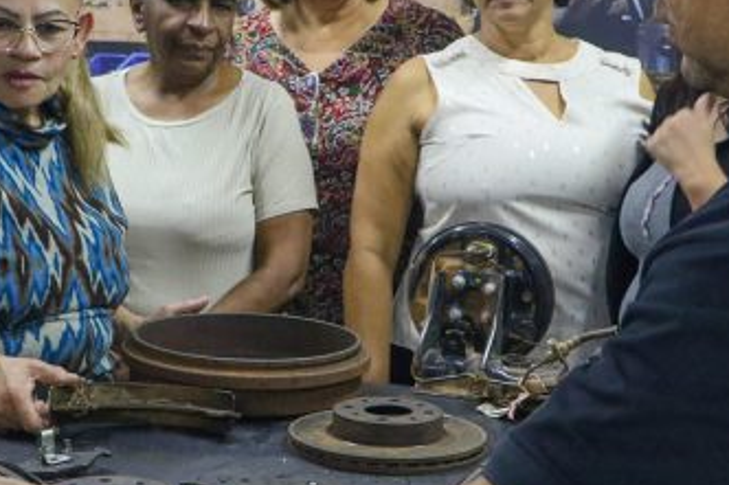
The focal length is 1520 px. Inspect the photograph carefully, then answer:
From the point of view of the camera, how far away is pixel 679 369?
3.93ft

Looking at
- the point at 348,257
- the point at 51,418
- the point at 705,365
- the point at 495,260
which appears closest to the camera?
the point at 705,365

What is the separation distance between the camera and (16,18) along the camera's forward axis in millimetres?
2873

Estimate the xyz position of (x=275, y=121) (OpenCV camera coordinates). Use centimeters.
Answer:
(-20, -28, 345)

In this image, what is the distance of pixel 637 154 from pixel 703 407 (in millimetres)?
2148

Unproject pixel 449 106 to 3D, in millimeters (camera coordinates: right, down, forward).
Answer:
(187, -302, 3368)

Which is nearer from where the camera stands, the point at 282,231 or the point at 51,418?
the point at 51,418

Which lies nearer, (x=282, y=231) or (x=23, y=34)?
(x=23, y=34)

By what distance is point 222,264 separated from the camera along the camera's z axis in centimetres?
339

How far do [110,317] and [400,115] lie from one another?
88 cm

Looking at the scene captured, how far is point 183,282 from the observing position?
3.36 metres

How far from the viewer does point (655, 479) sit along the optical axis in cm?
120

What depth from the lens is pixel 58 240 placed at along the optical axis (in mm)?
2793

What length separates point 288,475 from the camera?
7.49 ft

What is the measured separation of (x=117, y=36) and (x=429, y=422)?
294 cm

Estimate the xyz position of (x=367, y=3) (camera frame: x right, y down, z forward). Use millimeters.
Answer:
(8, -599, 3789)

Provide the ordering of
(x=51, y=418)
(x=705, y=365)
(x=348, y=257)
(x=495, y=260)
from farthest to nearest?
(x=348, y=257), (x=495, y=260), (x=51, y=418), (x=705, y=365)

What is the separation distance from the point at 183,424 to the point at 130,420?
87mm

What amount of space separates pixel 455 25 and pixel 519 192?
2.34ft

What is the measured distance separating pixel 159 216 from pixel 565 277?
89 cm

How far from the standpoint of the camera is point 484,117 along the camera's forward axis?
333cm

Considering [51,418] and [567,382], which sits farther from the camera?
[51,418]

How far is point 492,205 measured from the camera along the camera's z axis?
10.7ft
